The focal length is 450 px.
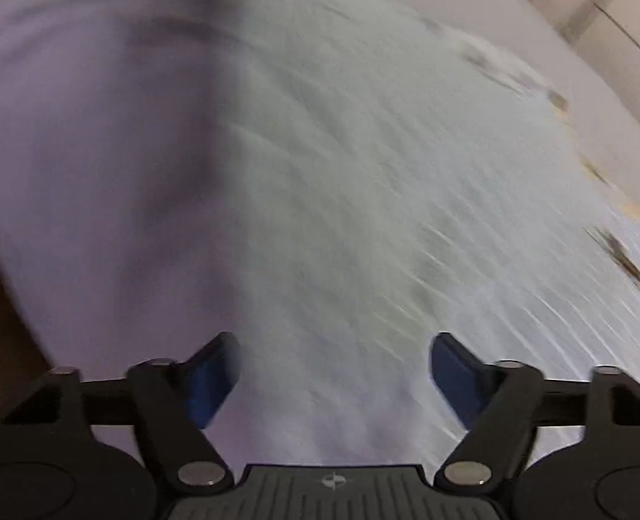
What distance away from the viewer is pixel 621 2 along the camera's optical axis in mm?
1400

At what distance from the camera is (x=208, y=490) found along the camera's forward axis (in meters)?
0.054

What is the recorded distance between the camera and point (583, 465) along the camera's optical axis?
0.053 metres

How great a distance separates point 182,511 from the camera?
0.050m

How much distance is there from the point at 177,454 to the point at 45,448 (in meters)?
0.022

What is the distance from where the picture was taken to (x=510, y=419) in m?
0.071

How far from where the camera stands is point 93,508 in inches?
1.90

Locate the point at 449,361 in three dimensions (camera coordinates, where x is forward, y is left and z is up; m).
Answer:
(0.111, -0.033, -0.027)

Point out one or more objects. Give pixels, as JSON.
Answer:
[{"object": "striped T-shirt", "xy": [399, 193]}]

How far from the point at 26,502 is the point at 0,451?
1.3 cm

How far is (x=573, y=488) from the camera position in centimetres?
4.9

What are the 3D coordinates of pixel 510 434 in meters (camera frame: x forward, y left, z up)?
(0.066, -0.031, -0.030)

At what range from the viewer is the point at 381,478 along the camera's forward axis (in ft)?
0.187

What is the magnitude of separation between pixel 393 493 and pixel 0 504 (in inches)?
2.18

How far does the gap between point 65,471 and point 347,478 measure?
42 millimetres
